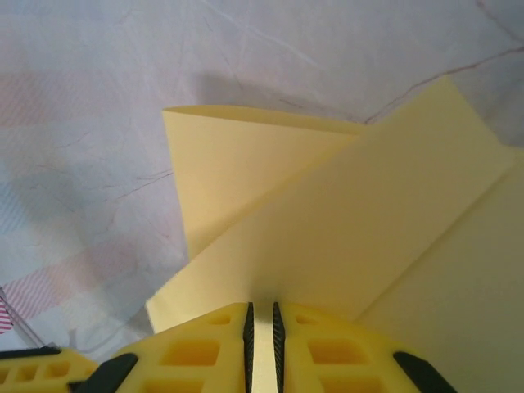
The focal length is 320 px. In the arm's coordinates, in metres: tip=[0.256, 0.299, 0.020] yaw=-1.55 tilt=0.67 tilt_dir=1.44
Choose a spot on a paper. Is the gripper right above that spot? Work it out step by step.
Paper: at (333, 239)
Going straight down, the gripper lands at: (270, 312)
Offset right in the picture ≈ 0.018 m
Offset up in the picture ≈ 0.030 m
Picture right, in the arm's axes = (cos(yaw), sin(yaw)) = (cos(-1.55), sin(-1.55)) = (0.021, -1.000)
Picture up, in the arm's axes = (-sin(yaw), cos(yaw)) = (1.000, 0.021)
Move = offset right × picture right + offset up × picture up = 0.018 × (0.021, -1.000) + 0.030 × (1.000, 0.021) = (0.030, -0.017) m
New position = tip + move = (0.256, 0.299) + (0.030, -0.017) = (0.286, 0.282) m
Length of the move = √(0.030² + (-0.017)²) = 0.034 m
Lined up (within 0.02 m)? 0.034 ≥ 0.02, so no
